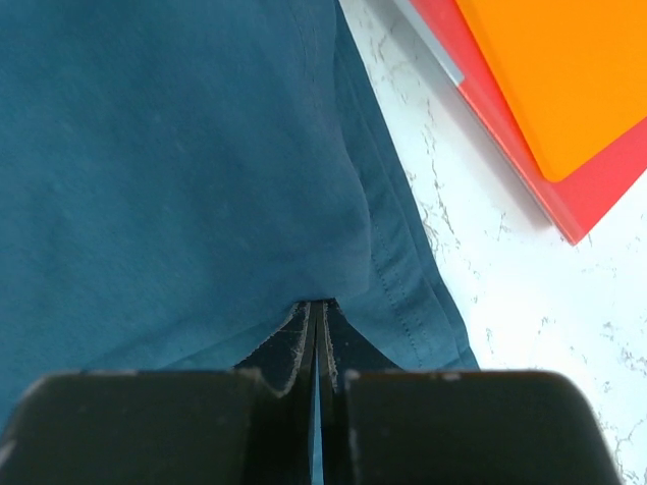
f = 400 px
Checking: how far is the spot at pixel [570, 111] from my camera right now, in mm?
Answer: Roughly 157mm
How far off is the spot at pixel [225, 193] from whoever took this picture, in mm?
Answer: Roughly 137mm
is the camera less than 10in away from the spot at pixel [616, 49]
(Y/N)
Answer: Y
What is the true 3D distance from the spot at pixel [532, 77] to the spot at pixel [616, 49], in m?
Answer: Roughly 0.040m
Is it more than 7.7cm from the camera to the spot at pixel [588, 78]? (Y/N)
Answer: Y
